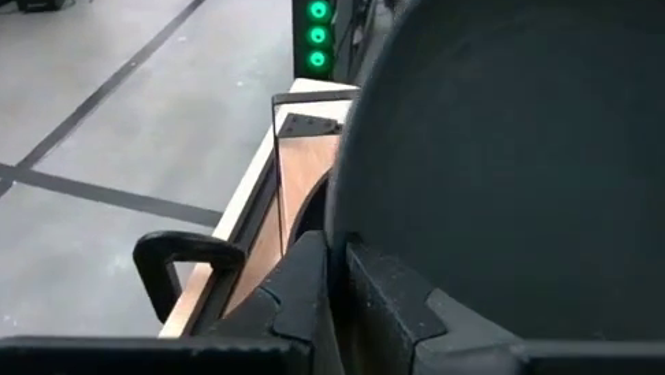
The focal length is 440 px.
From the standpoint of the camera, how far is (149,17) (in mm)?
2611

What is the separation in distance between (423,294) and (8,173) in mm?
2025

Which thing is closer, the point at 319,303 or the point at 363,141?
the point at 319,303

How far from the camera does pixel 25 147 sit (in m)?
1.74

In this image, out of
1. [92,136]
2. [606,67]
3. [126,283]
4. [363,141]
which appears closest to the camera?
[363,141]

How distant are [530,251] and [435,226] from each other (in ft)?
0.11

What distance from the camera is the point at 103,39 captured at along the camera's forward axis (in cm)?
241.0

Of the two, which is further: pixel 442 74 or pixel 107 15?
pixel 107 15

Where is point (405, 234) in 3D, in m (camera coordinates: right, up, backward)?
(0.020, -0.013, -0.127)

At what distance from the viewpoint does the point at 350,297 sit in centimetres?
9.1

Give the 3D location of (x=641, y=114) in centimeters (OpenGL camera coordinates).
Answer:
(9.6, 2.3, -14.4)

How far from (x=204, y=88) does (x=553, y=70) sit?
6.939ft

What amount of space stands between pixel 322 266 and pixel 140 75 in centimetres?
235.9

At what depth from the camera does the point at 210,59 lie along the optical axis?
89.47 inches

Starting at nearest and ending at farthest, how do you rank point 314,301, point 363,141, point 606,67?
point 314,301 < point 363,141 < point 606,67

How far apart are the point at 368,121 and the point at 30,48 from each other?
2.89 m

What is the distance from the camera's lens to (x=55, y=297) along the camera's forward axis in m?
1.28

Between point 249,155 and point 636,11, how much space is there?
167.9 cm

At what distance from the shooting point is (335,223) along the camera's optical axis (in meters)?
0.11

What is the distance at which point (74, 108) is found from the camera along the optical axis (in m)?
1.94

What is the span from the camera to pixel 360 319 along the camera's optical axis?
0.09 m

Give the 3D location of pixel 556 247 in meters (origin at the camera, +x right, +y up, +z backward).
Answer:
(0.070, -0.019, -0.145)

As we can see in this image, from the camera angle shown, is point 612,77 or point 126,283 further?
point 126,283
